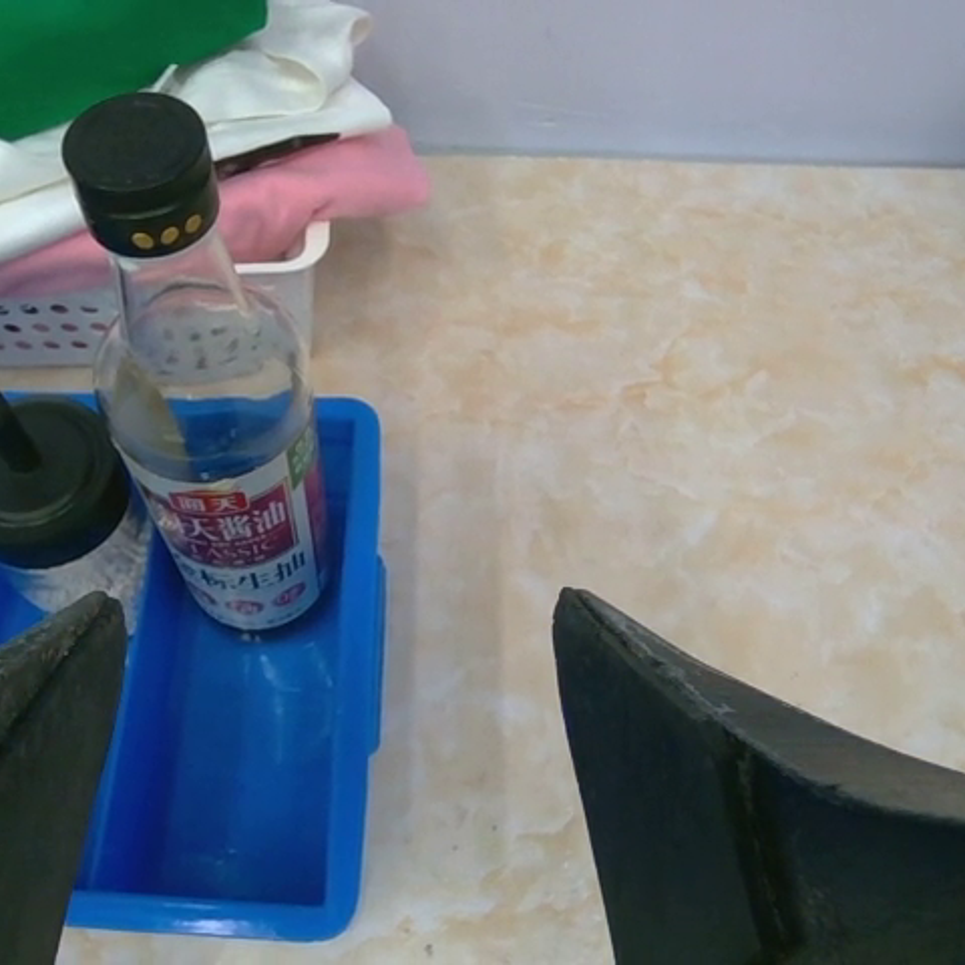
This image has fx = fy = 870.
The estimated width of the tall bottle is 60 mm.
